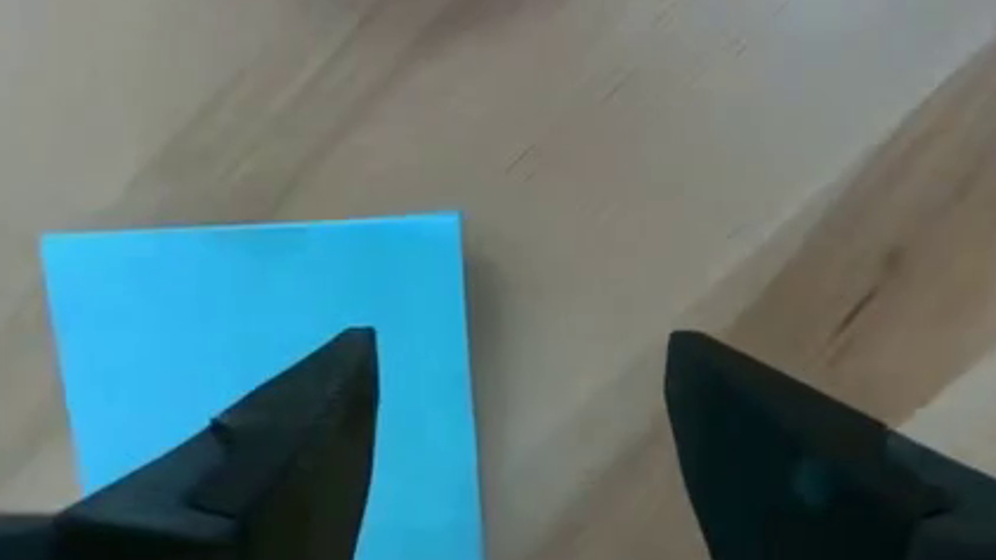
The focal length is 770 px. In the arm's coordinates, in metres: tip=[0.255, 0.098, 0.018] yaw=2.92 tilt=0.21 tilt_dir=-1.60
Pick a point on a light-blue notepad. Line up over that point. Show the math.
Light-blue notepad: pixel (192, 308)
Spot straight below the gripper: (528, 306)
Gap right in the image ~ -0.062 m
Gap up in the image ~ 0.002 m
Image right, in the arm's axes = (cos(yaw), sin(yaw)) = (cos(2.92), sin(2.92)) = (-0.976, 0.220)
Image up, in the arm's axes = (-sin(yaw), cos(yaw)) = (-0.220, -0.976)
Move = gap right * image right + gap up * image up = -0.062 * (-0.976, 0.220) + 0.002 * (-0.220, -0.976) = (0.060, -0.016) m
Target = tip + move = (0.255, 0.098) + (0.060, -0.016) = (0.315, 0.082) m
Length of the move = sqrt(0.060**2 + (-0.016)**2) = 0.062 m
Lined up already (within 0.02 m)? 0.062 >= 0.02, so no
